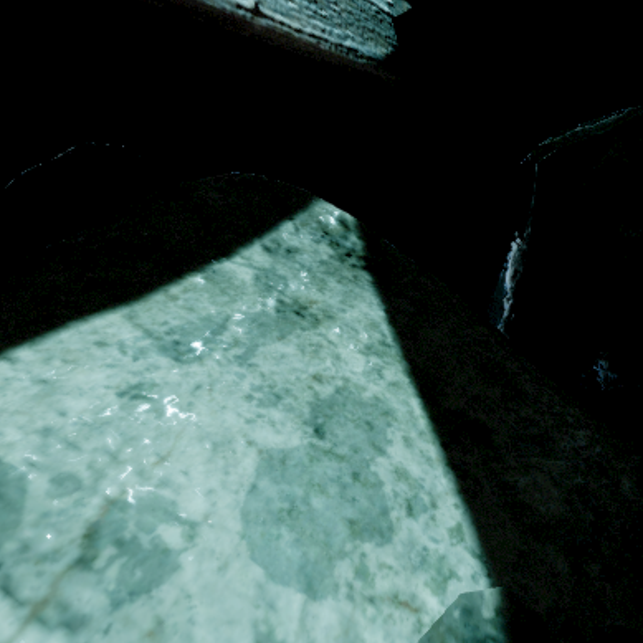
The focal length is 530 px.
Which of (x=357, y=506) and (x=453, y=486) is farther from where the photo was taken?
(x=453, y=486)

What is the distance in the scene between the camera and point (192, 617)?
0.76 m

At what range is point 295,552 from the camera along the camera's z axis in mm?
909

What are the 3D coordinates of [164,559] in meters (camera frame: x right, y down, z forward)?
(-0.24, 0.37, 0.82)

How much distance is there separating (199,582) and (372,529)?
36 centimetres

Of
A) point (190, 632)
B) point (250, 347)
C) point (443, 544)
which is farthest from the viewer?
point (250, 347)

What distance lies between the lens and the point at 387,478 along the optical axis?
1150mm

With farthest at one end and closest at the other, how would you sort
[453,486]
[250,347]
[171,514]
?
[250,347], [453,486], [171,514]

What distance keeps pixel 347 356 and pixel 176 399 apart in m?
0.54

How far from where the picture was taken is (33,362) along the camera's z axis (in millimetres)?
1138

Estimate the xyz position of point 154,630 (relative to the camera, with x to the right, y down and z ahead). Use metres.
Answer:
(-0.23, 0.43, 0.73)

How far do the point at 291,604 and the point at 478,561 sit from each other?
0.43m

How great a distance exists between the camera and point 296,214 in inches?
85.5

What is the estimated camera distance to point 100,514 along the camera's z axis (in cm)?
86

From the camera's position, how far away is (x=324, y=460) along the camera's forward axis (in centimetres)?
113

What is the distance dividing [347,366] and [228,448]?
50 centimetres

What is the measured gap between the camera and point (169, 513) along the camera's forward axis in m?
0.89

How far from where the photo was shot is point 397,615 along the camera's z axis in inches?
34.6

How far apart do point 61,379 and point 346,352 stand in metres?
0.73

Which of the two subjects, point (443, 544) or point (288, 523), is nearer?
point (288, 523)

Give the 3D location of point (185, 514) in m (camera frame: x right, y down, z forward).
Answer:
(-0.23, 0.33, 0.90)

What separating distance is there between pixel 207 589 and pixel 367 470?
0.45 meters
